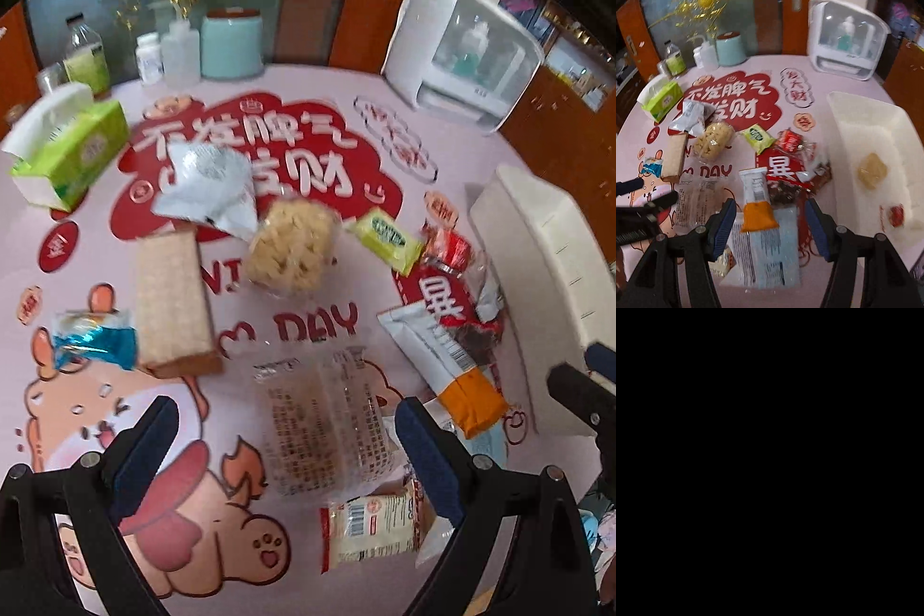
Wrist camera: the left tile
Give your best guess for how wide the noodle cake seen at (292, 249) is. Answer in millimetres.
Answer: about 64 millimetres
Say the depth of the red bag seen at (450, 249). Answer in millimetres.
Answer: about 245 millimetres
